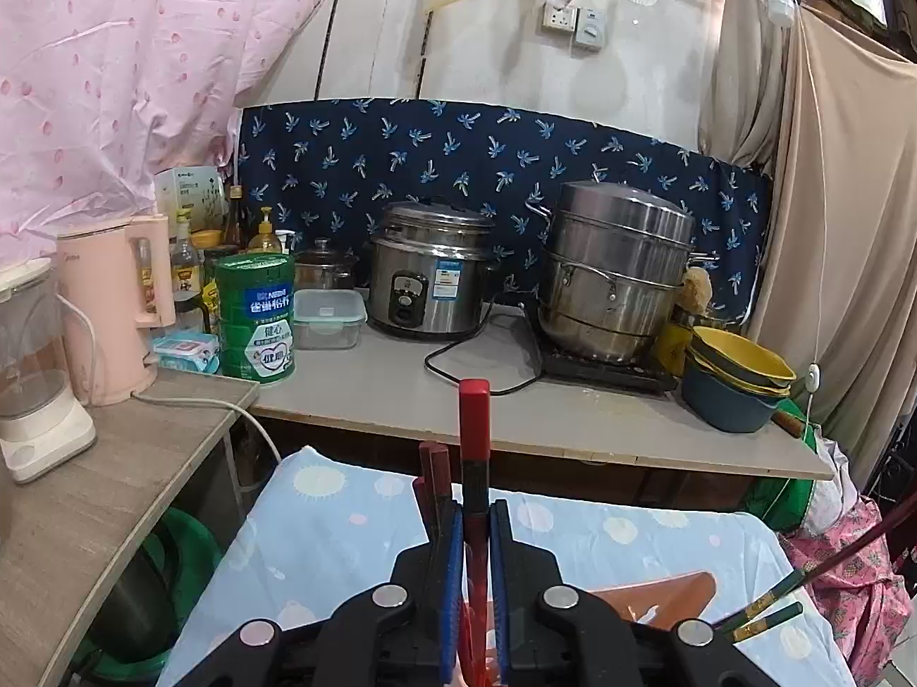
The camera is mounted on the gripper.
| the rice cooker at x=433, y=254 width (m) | 0.228 |
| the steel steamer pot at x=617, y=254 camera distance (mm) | 693 |
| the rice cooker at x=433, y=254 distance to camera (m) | 0.775 |
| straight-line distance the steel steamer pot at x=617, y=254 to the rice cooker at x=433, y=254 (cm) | 33.4 |
